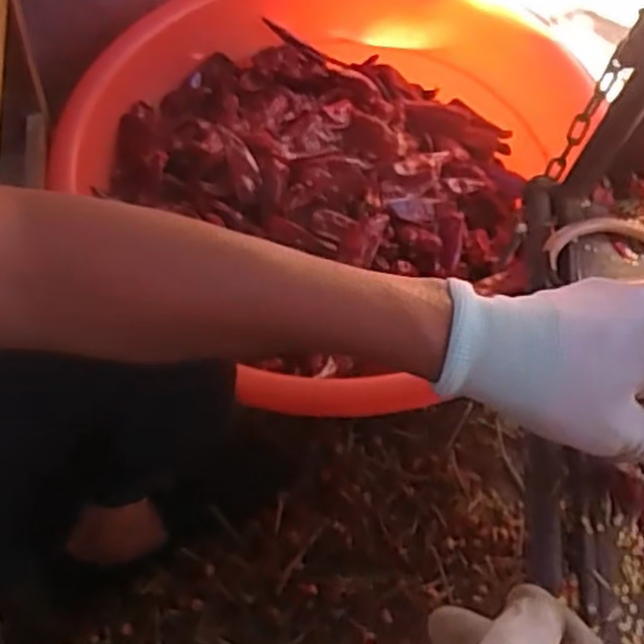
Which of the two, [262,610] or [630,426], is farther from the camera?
[262,610]

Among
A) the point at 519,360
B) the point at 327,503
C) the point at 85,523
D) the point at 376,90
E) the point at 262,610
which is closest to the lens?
the point at 519,360

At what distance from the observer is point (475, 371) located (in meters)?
0.333

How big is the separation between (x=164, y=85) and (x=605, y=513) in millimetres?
719

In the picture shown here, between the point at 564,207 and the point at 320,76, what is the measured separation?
0.526 meters

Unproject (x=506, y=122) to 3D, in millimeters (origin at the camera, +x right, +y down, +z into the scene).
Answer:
(226, -247, 947)

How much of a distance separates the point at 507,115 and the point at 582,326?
2.205ft

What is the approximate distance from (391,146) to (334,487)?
36.9cm

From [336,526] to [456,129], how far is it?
47.5 centimetres

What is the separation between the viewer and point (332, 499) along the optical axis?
81.3 cm

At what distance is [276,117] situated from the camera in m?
0.905

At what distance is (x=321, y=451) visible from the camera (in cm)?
83.3

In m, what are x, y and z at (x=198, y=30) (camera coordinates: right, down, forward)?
(-0.151, -0.353, 0.906)

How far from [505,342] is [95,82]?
0.671 metres

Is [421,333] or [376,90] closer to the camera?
[421,333]

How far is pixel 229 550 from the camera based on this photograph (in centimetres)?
75.8

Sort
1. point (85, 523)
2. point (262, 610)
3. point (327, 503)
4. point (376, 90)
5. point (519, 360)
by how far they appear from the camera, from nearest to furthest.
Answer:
1. point (519, 360)
2. point (85, 523)
3. point (262, 610)
4. point (327, 503)
5. point (376, 90)

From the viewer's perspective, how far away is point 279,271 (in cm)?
35.2

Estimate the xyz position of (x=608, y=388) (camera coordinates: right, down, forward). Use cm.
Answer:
(11.7, 2.7, 32.3)

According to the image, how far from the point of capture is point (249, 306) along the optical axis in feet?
1.163

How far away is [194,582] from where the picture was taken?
2.422 ft

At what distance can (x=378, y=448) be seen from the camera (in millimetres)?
877

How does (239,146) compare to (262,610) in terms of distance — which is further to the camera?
(239,146)
